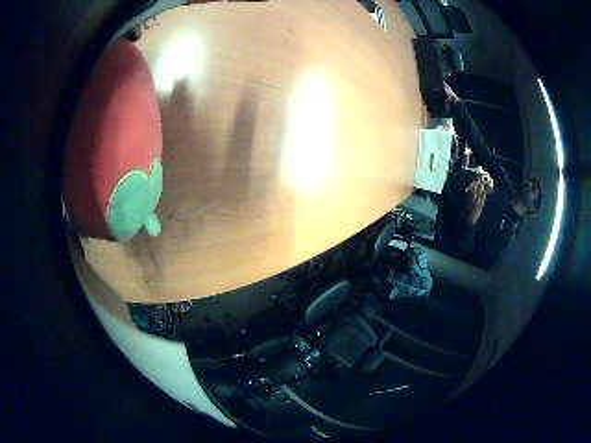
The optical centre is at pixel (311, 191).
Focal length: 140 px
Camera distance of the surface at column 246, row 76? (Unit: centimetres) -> Approx. 11 centimetres.
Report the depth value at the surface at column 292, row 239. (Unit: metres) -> Approx. 0.20 metres.
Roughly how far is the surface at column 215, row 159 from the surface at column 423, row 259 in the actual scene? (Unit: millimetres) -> Approx. 1926 millimetres.
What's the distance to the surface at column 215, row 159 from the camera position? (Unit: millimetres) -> Approx. 111 millimetres.
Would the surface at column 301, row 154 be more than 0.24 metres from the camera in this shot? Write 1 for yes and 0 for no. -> 0
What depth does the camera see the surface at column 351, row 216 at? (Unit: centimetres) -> Approx. 29 centimetres.
